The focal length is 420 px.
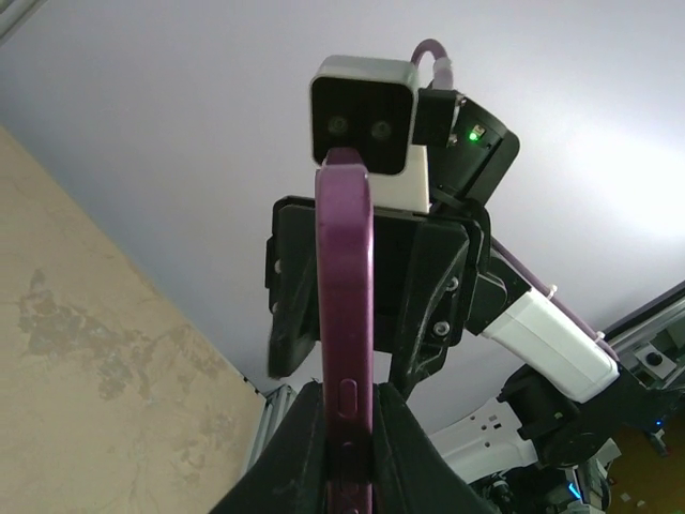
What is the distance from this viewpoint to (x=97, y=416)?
1.403ft

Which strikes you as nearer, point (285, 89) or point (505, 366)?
point (285, 89)

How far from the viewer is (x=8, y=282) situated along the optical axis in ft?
1.433

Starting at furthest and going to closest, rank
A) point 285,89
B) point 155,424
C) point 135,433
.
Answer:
point 285,89
point 155,424
point 135,433

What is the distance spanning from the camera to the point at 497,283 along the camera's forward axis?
0.295 m

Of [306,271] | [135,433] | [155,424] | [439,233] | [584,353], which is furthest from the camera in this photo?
[155,424]

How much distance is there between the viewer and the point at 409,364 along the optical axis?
14.5 cm

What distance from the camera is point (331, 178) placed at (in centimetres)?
6.6

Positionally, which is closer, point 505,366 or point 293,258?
point 293,258

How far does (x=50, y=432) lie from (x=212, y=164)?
16.89 inches

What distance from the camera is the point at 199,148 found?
662 mm

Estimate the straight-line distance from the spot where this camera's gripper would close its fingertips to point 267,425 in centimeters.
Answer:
64.3

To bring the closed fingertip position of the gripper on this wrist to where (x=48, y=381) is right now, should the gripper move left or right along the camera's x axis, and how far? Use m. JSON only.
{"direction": "left", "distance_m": 0.291}

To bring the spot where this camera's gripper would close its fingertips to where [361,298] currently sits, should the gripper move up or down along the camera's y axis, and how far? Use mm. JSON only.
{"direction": "up", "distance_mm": 28}

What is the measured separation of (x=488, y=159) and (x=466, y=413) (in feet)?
2.276

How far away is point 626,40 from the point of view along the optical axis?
24.88 inches

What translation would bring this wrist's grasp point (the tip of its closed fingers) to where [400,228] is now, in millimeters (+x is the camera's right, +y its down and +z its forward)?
(23, -47, 86)

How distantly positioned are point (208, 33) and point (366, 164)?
1.846 feet

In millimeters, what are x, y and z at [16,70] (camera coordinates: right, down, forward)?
(-492, -283, 622)

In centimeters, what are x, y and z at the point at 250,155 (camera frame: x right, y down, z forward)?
(-14.9, -16.4, 66.8)

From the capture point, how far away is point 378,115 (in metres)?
0.169

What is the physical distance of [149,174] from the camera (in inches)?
26.38

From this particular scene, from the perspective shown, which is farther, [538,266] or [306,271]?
[538,266]

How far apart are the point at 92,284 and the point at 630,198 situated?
0.837 meters

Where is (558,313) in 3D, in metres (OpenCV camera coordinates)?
(0.180, 0.046, 0.350)

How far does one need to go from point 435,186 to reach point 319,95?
4.26 inches

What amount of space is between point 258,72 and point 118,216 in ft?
1.076
